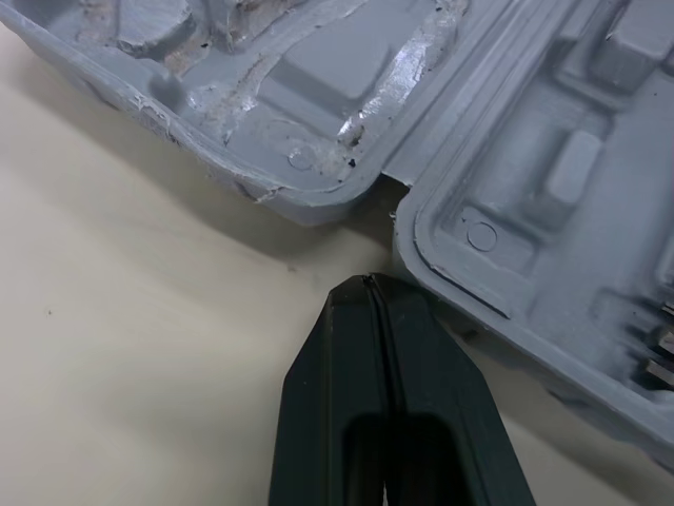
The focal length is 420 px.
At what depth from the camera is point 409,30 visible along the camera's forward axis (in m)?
0.114

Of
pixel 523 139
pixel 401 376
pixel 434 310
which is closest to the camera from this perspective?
pixel 401 376

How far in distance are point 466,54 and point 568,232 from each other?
0.051 m

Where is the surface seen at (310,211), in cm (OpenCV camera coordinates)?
(-0.5, -0.9, 8.8)

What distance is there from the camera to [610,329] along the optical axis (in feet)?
0.313

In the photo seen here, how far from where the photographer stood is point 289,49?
0.352 feet

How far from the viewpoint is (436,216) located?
8.4 cm

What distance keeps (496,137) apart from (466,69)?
1.9 centimetres

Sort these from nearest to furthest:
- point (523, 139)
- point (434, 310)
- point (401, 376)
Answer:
point (401, 376) < point (434, 310) < point (523, 139)

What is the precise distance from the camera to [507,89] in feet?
0.321

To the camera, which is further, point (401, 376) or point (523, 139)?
point (523, 139)

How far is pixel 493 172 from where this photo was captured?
0.106m

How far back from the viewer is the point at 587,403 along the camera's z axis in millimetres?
78

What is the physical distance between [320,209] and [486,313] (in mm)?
39

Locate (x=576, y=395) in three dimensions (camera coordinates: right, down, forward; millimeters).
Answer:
(47, 27, 78)

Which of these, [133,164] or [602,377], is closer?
[602,377]

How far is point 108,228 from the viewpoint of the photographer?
0.365 feet

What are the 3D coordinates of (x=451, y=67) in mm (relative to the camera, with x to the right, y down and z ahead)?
(29, -46, 101)

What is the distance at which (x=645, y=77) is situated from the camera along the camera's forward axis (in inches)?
4.56

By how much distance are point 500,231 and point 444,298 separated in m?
0.033

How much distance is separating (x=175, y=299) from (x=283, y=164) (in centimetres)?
4.4

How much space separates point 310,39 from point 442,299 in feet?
0.258

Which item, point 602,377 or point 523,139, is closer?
point 602,377
